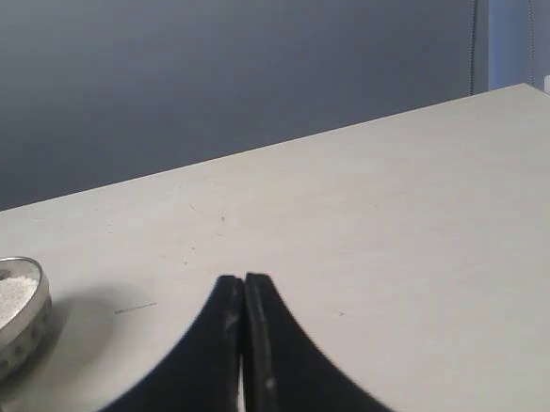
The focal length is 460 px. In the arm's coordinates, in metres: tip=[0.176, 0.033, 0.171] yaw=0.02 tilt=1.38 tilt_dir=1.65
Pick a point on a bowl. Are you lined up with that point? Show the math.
Bowl: at (13, 339)
Going straight down, the gripper lands: below the picture
Offset right in the picture ≈ -0.238 m
Offset up in the picture ≈ 0.169 m
Picture right, in the arm's axes = (cos(yaw), sin(yaw)) = (cos(0.02), sin(0.02)) = (1.000, 0.020)
Picture up, in the arm's axes = (-sin(yaw), cos(yaw)) = (-0.020, 1.000)
Move = offset right × picture right + offset up × picture up = -0.238 × (1.000, 0.020) + 0.169 × (-0.020, 1.000) = (-0.241, 0.164) m
New position = tip + move = (0.176, 0.033) + (-0.241, 0.164) = (-0.065, 0.197) m
Length of the move = √((-0.241)² + 0.164²) = 0.292 m
Lined up (within 0.02 m)? 0.292 ≥ 0.02, so no
